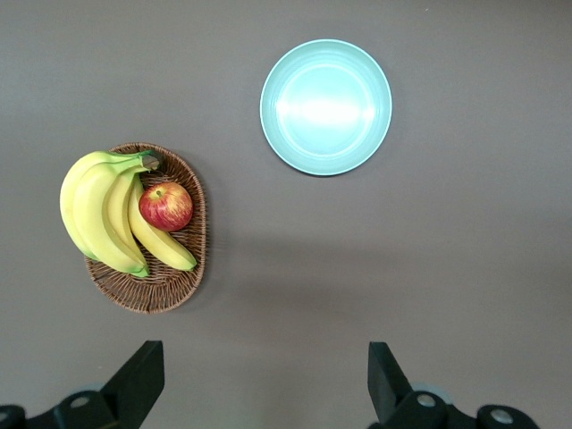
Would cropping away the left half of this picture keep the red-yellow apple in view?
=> no
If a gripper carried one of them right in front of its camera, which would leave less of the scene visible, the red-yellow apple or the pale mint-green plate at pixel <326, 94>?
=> the pale mint-green plate
